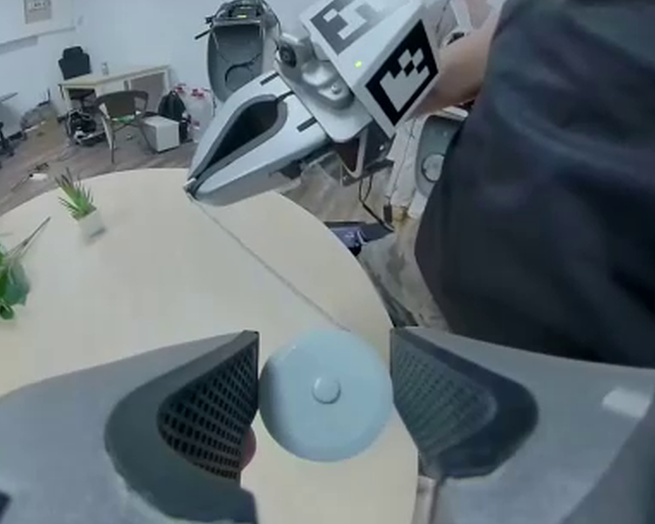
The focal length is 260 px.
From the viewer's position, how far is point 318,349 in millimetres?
122

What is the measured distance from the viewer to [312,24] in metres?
0.123

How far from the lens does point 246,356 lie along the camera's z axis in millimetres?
108

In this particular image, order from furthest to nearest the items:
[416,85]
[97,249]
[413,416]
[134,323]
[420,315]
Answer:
[97,249]
[134,323]
[420,315]
[416,85]
[413,416]

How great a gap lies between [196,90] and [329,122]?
3.000 meters

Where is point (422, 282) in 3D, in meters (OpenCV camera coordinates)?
(0.096, 0.023, 0.263)

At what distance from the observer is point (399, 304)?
358mm

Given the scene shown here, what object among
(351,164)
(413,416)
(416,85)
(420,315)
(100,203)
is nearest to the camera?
(413,416)

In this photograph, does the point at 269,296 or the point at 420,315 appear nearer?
the point at 420,315

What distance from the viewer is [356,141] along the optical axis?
0.156 m

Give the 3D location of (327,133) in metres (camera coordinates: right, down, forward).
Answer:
(0.000, -0.080, 0.148)

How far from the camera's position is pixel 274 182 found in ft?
0.576

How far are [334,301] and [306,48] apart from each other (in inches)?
12.94

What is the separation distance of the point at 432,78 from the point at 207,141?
0.558 ft

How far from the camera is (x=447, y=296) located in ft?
0.667

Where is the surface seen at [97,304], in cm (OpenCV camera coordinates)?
(-35.3, 8.4, 33.2)

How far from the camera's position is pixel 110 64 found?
2366 mm

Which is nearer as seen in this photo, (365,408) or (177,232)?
(365,408)

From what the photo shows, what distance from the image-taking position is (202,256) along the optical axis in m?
0.427

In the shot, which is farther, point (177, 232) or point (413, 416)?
point (177, 232)

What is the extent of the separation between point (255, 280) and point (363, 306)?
0.560 feet

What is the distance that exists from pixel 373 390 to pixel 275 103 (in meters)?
0.192

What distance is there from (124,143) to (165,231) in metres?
2.928
